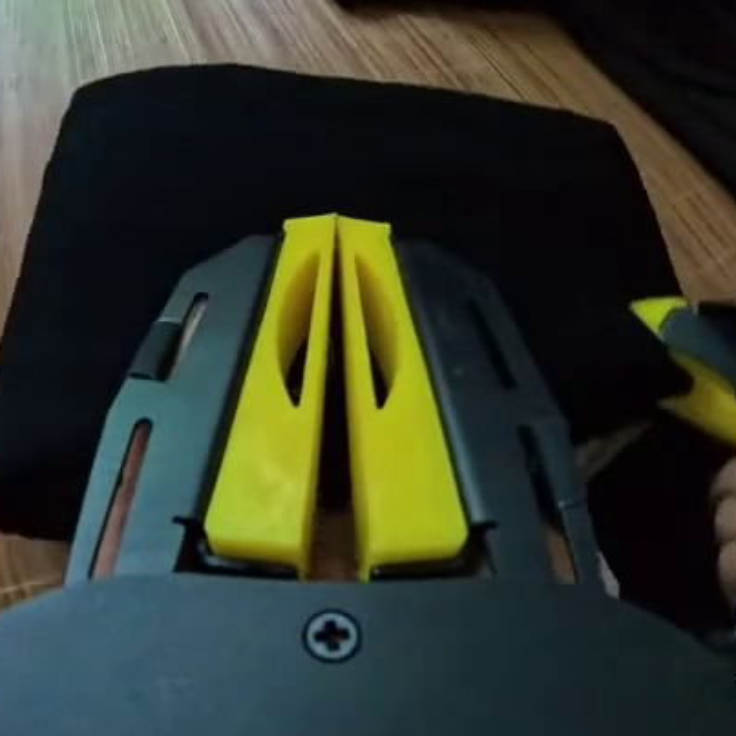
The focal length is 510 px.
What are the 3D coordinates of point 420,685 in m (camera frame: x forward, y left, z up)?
(0.052, -0.006, -0.035)

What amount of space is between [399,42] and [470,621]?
0.473 metres

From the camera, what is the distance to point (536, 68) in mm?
436

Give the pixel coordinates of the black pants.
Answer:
(325, 147)

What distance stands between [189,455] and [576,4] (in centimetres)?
60.1

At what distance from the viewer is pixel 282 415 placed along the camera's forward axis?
0.080m

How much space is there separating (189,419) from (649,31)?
1.956 feet

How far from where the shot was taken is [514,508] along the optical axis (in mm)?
72

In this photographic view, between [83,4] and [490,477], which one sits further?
[83,4]

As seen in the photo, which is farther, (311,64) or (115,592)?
(311,64)

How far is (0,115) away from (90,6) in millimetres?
152

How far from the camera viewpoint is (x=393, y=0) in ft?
1.403

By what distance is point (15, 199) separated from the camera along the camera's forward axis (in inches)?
10.81

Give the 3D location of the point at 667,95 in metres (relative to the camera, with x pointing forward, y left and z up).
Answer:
(0.431, -0.318, 0.260)

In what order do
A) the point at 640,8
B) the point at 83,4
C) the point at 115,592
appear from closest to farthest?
1. the point at 115,592
2. the point at 83,4
3. the point at 640,8

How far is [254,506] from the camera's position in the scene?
0.230 feet

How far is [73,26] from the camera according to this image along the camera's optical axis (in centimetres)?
33.2

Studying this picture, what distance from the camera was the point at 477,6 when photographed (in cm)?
45.8
